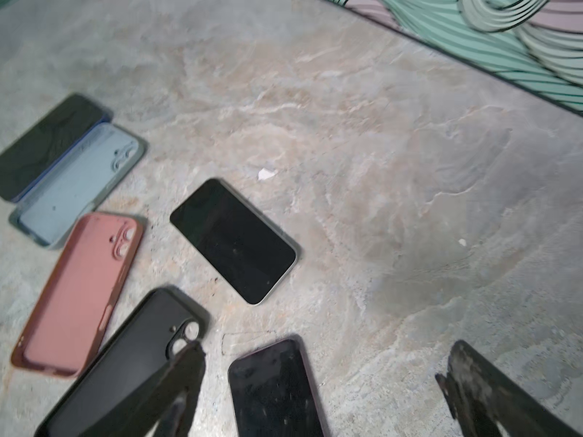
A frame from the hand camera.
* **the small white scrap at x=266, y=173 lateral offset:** Left by 0.070 m
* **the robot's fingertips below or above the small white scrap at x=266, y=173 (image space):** Below
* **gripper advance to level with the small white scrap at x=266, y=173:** 0.239 m
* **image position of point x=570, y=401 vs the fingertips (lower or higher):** Lower
